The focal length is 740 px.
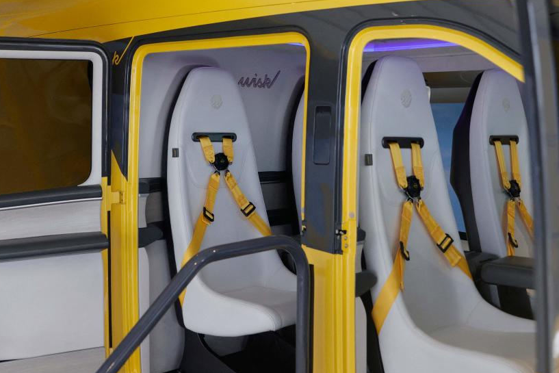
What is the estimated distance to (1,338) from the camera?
8.20 feet

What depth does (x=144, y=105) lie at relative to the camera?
3.02 m

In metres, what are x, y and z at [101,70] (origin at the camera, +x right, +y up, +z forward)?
(-0.64, 0.42, 2.66)

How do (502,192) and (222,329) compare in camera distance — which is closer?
(222,329)

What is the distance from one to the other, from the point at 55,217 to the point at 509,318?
5.42 feet

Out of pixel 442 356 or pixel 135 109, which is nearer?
pixel 442 356

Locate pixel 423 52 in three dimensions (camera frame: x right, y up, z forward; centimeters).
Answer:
(66, 61, 340)

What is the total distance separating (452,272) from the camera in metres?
2.68

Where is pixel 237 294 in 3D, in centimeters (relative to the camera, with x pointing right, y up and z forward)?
(-18, -46, 315)

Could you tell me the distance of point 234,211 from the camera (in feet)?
10.6

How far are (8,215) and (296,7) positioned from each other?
3.91 ft

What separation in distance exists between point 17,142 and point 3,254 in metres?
0.75

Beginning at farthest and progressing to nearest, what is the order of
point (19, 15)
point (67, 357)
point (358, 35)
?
1. point (19, 15)
2. point (67, 357)
3. point (358, 35)

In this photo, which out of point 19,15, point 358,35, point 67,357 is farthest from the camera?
point 19,15

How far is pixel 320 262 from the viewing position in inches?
89.5

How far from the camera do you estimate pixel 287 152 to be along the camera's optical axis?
3937 mm

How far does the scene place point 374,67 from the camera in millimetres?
2568

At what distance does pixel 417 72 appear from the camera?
263cm

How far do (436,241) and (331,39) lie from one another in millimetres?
835

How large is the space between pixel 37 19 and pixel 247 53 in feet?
3.26

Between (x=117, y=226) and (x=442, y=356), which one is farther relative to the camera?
(x=117, y=226)

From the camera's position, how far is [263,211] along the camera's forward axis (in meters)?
3.29

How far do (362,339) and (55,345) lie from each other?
110cm
